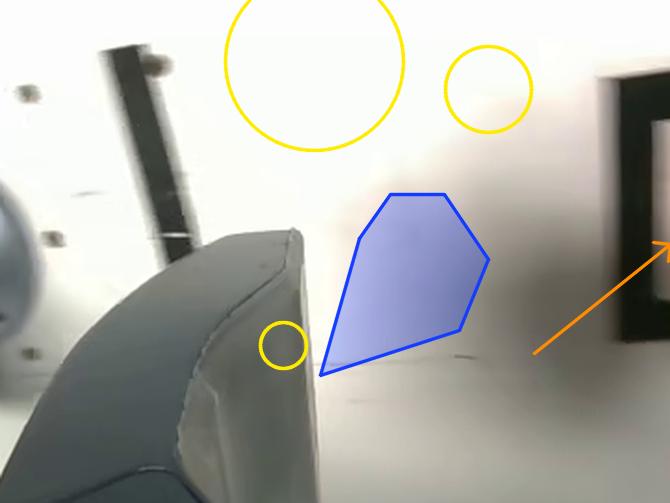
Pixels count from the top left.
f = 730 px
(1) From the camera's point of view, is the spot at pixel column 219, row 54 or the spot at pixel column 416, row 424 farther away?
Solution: spot at pixel column 416, row 424
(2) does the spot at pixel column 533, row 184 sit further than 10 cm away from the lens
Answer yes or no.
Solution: yes
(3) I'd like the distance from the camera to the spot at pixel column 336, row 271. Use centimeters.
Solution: 31.3
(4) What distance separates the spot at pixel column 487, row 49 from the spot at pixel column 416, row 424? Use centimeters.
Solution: 16.6
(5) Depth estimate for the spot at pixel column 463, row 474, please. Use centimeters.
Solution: 33.9
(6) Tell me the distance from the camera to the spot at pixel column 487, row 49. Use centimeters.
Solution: 27.0
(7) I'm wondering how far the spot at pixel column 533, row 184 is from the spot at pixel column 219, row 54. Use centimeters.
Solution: 13.2
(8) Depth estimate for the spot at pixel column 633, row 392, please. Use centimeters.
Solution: 30.7
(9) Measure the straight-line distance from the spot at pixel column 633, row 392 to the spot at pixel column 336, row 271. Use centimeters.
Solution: 13.5
